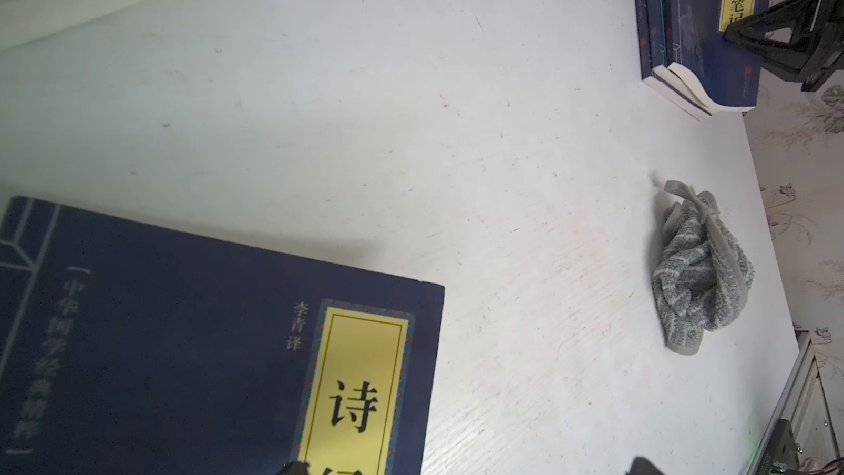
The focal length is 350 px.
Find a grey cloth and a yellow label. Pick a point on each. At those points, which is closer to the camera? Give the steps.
Grey cloth: at (702, 278), depth ≈ 30.3 cm
Yellow label: at (359, 363), depth ≈ 13.4 cm
Depths: 13.4 < 30.3
Closer to the camera: yellow label
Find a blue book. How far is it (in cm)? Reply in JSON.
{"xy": [180, 361], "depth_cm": 11.4}
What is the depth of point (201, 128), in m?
0.134
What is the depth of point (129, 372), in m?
0.109
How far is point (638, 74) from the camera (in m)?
0.343
